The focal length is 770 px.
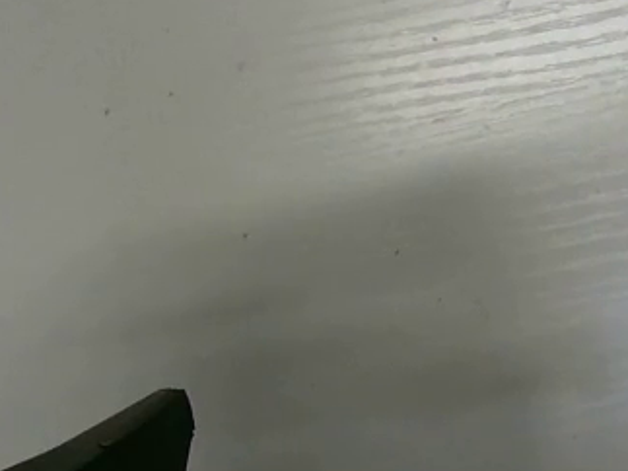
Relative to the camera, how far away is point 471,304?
0.199 m

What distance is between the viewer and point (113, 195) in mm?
211

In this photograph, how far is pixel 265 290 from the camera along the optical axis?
8.16 inches

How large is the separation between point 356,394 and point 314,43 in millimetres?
92

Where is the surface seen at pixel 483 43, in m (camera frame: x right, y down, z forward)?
(0.042, -0.048, 0.191)

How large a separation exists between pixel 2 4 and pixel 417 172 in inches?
4.43

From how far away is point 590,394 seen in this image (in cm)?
19.6

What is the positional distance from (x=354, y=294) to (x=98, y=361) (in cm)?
7.3

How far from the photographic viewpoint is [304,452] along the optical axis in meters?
0.211

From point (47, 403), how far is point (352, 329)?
0.088 metres

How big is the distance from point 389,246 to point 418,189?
17 mm

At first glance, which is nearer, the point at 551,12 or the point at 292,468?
the point at 551,12

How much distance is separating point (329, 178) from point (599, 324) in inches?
3.18

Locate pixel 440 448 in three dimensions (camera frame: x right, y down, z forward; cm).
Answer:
(3.4, 5.8, 20.5)

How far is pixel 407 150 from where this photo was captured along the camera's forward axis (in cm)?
19.7

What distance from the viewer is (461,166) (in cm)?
19.5

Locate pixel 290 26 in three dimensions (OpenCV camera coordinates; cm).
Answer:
(-0.5, -5.2, 19.9)

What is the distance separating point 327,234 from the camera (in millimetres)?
203

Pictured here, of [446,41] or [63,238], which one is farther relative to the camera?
[63,238]

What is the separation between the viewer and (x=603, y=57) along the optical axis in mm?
187
